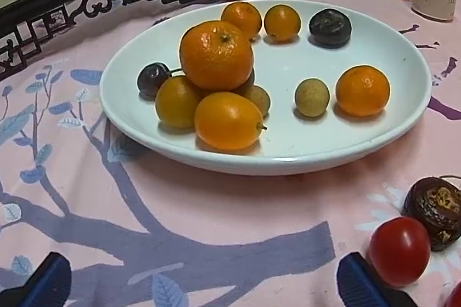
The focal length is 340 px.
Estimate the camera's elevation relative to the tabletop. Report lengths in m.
0.151

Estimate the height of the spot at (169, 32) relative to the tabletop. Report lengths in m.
0.023

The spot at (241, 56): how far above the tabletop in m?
0.057

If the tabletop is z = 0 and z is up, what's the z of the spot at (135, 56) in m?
0.023

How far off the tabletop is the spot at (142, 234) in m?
0.000

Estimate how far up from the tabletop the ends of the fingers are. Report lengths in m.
0.036

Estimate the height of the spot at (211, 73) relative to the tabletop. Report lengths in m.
0.052

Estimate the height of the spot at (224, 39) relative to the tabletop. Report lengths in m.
0.067

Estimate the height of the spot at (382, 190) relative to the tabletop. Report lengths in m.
0.000

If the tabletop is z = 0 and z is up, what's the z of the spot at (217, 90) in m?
0.040

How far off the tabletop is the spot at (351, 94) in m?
0.027

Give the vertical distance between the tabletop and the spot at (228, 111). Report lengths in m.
0.037

